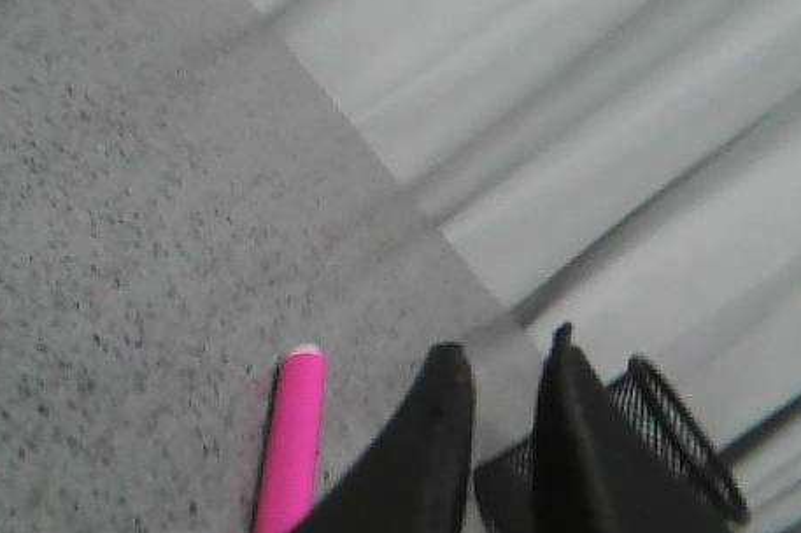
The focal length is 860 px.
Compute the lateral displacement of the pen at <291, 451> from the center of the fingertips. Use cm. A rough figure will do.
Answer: Left: 7 cm
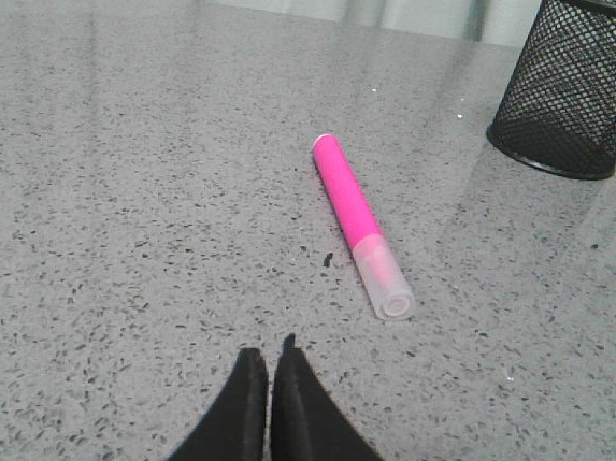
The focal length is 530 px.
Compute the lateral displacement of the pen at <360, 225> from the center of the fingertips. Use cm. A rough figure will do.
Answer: Right: 4 cm
